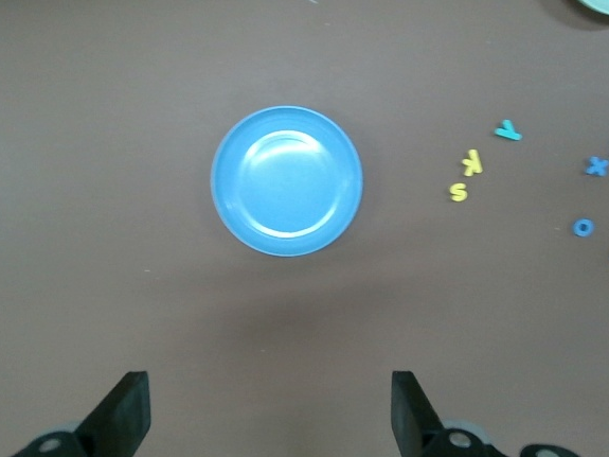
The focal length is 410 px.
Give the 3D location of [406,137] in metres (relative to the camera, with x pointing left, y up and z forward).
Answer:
(-0.139, 0.125, 0.562)

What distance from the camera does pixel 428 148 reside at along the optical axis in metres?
0.565

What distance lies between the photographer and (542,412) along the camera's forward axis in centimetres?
62.5

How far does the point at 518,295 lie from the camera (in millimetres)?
598

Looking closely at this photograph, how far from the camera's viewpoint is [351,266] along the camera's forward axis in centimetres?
58.5

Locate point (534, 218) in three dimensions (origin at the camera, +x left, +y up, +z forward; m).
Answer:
(-0.325, 0.013, 0.583)

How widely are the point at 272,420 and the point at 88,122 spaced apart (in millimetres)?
500

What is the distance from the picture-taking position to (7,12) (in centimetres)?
52.3

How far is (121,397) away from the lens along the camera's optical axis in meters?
0.128

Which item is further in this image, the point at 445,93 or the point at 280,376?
the point at 280,376

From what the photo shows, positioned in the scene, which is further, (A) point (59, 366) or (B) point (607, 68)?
(A) point (59, 366)

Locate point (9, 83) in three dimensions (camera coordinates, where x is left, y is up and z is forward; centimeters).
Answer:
(39.5, 19.4, 53.6)

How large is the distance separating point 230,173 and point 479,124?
0.346 meters

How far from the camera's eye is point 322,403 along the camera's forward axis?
0.613 meters

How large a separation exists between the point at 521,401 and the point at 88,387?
649mm

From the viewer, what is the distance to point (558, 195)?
0.579m

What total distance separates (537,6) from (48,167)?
0.693 metres

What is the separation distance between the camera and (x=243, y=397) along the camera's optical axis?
608mm

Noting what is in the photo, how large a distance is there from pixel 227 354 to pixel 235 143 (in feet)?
0.992

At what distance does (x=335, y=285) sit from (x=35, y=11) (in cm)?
54.2
